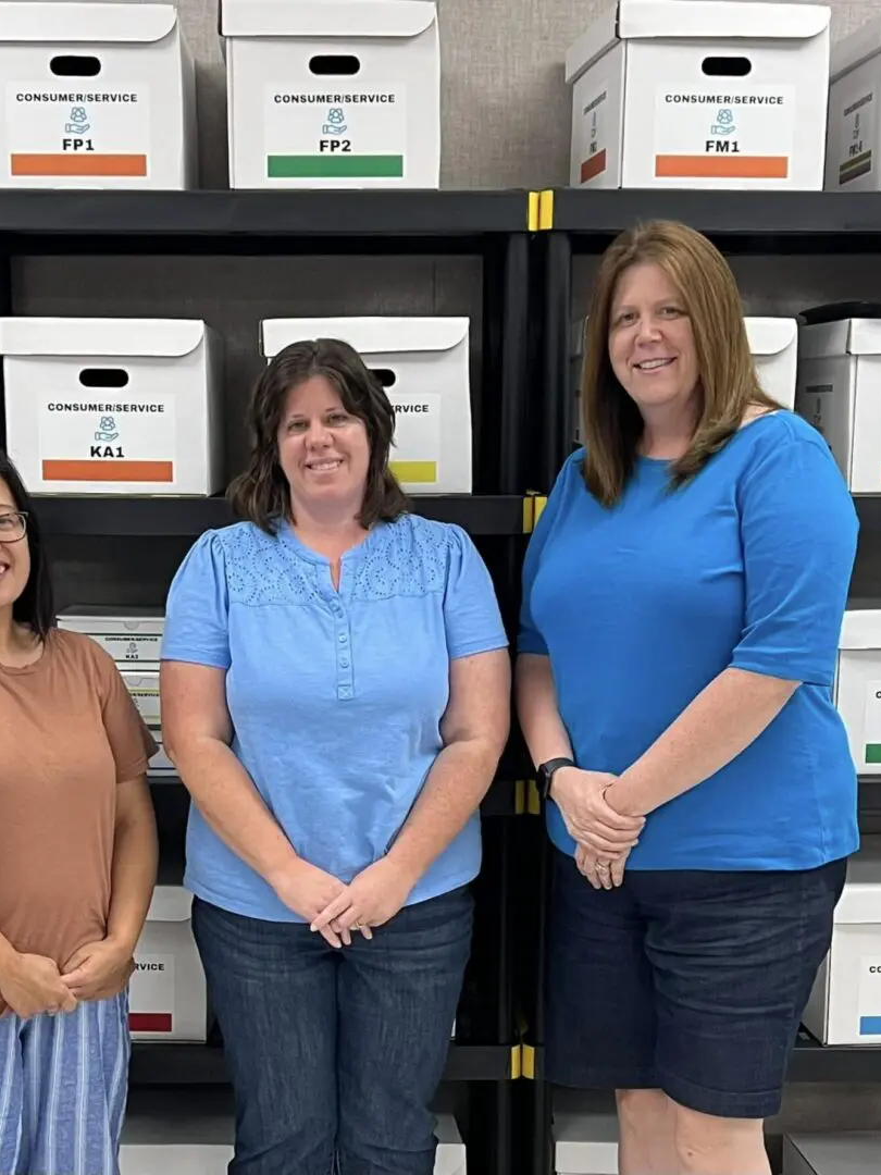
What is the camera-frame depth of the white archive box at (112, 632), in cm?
178.3
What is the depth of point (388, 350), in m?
1.71
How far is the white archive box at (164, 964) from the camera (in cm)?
182.7
